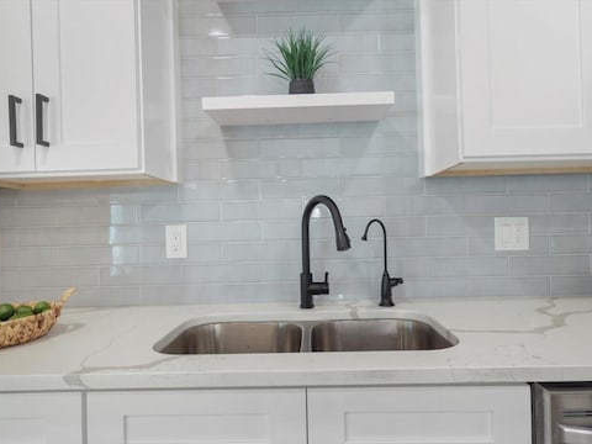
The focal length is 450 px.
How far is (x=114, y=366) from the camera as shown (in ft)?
3.27

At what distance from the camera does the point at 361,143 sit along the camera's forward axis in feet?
5.41

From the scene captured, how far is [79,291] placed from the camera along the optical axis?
169cm

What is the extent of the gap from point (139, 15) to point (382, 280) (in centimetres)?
114

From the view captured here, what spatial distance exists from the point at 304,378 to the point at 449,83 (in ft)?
3.18

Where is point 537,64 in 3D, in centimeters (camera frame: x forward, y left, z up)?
(127, -69, 45)

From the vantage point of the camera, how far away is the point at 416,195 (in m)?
1.64

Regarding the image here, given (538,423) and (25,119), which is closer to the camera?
(538,423)

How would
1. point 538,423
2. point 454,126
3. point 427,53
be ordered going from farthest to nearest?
point 427,53
point 454,126
point 538,423

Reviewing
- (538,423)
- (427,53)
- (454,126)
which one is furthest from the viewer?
(427,53)

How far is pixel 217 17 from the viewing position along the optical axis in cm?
167

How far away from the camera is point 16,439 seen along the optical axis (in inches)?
38.7

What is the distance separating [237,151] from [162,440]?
3.33ft

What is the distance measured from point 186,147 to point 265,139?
295 millimetres

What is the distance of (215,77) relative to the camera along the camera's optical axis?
1.68 meters

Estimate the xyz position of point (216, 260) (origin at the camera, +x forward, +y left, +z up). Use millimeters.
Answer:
(1677, 295, -144)

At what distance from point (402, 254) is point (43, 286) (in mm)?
1335

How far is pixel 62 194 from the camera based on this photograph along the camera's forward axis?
169cm

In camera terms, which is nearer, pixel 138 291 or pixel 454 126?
pixel 454 126

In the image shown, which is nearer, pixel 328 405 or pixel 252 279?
pixel 328 405

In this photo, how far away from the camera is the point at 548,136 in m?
1.27

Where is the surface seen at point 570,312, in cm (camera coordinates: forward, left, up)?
(137, -85, -28)

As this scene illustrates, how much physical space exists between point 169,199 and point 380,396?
1078mm
